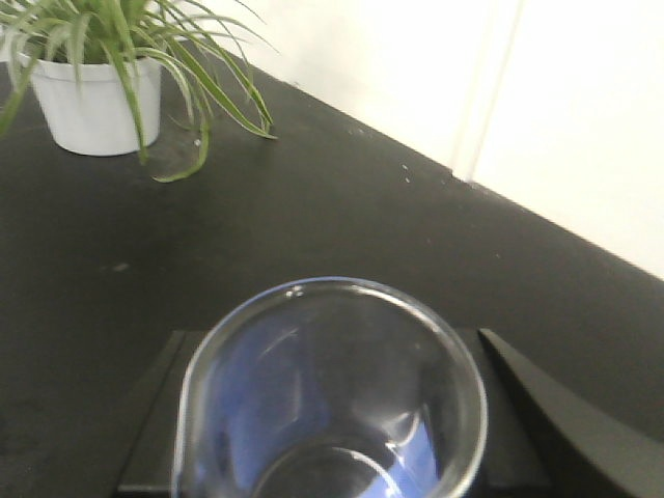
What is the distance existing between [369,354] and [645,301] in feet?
1.999

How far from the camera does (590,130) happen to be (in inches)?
24.31

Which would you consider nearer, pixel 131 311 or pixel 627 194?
pixel 131 311

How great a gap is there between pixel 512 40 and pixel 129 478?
69.5 centimetres

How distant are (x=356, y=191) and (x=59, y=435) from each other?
1.557 feet

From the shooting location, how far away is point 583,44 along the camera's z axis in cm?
59.6

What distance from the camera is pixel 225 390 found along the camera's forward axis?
10.3cm

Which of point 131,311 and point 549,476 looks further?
point 131,311

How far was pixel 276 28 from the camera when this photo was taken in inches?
39.14

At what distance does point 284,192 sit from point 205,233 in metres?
0.143

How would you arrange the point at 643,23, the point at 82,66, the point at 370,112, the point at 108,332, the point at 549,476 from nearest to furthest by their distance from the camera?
the point at 549,476 < the point at 108,332 < the point at 643,23 < the point at 82,66 < the point at 370,112

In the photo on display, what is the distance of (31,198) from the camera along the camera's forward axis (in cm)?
63.6

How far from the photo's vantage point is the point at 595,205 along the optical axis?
640 millimetres

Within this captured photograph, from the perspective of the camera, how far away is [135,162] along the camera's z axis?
73.1 centimetres

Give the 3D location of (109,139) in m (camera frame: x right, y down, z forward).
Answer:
(-0.287, -0.121, 0.673)

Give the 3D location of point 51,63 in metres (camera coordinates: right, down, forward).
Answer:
(-0.324, -0.196, 0.603)

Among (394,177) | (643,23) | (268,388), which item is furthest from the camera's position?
(394,177)

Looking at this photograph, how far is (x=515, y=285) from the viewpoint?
600 millimetres

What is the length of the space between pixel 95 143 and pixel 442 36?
493mm

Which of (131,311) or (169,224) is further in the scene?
(169,224)

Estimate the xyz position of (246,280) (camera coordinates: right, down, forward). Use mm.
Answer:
(-90, 52, 552)

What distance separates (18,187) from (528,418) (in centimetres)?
70.7

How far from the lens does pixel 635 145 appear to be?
0.587 meters
